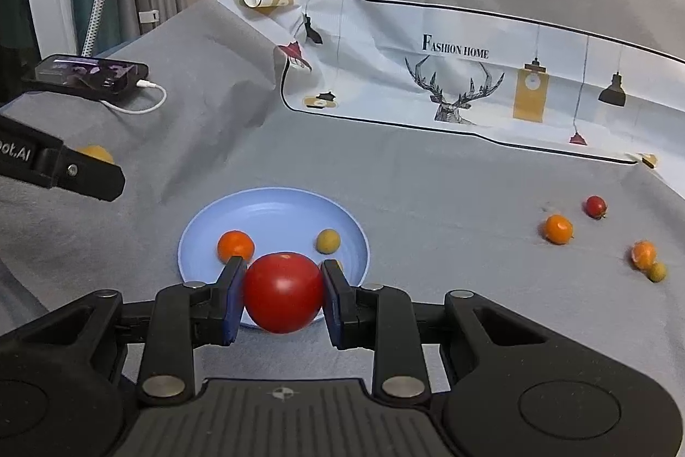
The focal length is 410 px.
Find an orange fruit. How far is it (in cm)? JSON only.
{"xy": [234, 243], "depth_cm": 41.2}
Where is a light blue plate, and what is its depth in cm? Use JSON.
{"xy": [280, 218], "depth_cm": 47.7}
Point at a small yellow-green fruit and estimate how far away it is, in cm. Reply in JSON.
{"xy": [329, 240], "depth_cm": 43.1}
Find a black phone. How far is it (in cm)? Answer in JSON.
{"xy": [92, 78], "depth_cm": 43.0}
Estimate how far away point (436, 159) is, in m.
0.583
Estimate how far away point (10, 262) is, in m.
0.292
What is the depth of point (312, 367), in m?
0.330
